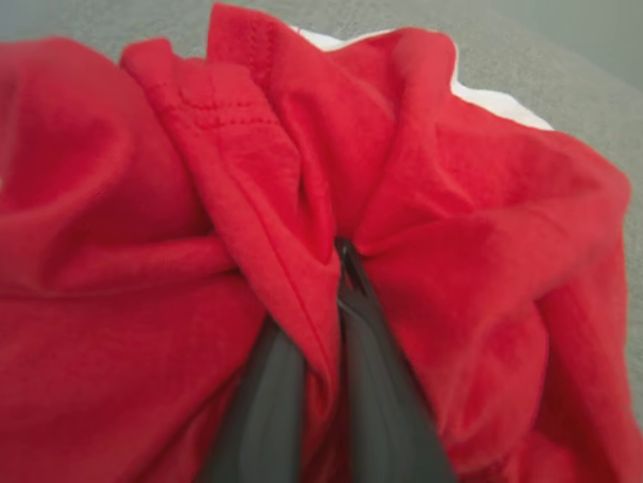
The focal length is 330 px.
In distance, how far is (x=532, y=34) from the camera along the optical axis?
19.3cm

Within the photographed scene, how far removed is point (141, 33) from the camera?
0.136 m

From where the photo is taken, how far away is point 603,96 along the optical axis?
178mm

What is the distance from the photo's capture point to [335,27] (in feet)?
0.516

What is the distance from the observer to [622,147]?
15.9 centimetres

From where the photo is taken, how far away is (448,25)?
177 mm

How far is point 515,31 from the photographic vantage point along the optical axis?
190 millimetres
